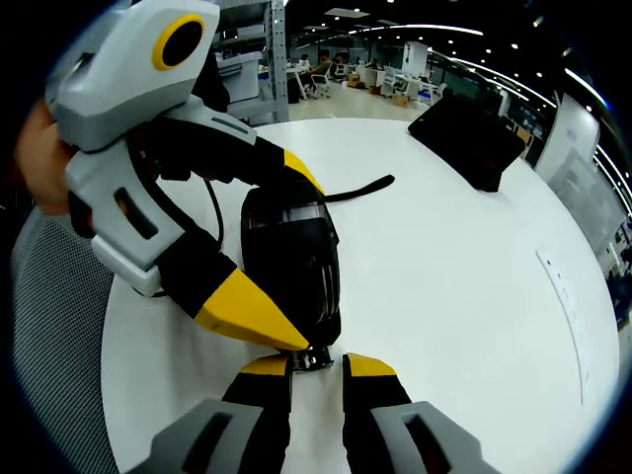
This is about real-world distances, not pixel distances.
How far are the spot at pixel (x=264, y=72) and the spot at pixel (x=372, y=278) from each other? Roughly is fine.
246 centimeters
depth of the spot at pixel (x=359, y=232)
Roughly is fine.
20 centimeters
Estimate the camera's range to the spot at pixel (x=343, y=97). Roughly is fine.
313 centimeters
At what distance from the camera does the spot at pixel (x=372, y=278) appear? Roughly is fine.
17 centimeters
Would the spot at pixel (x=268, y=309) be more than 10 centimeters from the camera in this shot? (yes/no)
no
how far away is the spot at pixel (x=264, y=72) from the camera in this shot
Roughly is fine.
159 centimeters
